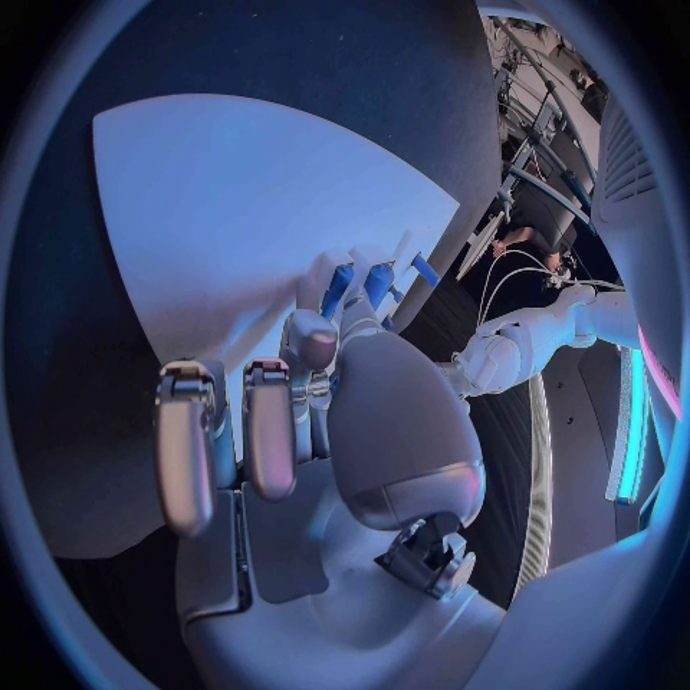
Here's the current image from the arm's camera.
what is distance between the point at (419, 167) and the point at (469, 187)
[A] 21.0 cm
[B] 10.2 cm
A
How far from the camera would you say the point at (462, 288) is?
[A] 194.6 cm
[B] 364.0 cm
A
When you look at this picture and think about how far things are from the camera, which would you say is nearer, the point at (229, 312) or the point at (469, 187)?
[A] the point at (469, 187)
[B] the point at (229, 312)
B
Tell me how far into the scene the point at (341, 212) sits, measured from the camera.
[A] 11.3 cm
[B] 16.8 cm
A
